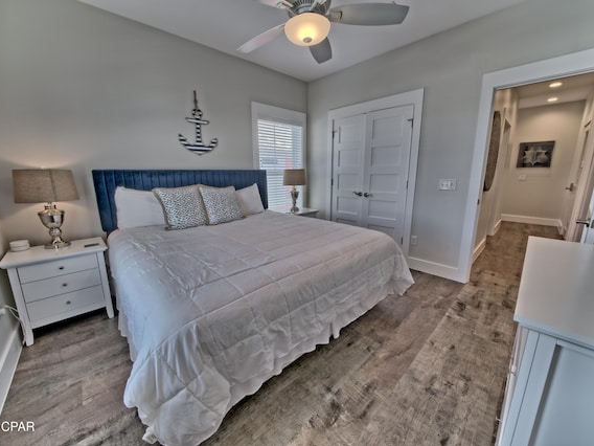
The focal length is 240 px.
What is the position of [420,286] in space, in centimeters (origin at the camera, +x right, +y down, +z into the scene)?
(140, 72, 275)

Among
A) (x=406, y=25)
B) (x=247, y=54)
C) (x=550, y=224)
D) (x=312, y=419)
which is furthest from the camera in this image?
(x=550, y=224)

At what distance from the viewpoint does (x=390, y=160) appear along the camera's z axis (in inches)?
127

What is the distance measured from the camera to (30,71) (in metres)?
1.96

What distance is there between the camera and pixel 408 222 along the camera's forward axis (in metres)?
3.18

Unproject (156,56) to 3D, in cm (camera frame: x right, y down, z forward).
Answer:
(-148, -176, 253)

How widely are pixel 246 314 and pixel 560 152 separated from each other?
713cm

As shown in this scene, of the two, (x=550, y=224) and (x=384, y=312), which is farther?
(x=550, y=224)

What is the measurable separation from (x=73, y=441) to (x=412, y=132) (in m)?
3.77

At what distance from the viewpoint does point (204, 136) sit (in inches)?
118

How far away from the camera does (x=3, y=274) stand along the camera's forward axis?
1.80 metres

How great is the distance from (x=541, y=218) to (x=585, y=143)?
2.03 meters

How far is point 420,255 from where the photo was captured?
10.4 feet

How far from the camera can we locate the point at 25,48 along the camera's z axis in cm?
192

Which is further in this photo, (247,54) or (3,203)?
(247,54)

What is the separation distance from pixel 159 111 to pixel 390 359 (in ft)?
10.4

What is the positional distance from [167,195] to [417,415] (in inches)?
101

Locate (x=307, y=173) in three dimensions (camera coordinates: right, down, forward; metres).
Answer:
(0.19, -0.89, 4.35)

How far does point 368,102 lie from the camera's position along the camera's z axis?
330 cm

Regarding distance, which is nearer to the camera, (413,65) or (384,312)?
(384,312)

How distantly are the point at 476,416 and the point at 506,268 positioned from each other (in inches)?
105

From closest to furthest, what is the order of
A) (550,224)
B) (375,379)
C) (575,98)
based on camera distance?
(375,379), (575,98), (550,224)

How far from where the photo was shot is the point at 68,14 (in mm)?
2053
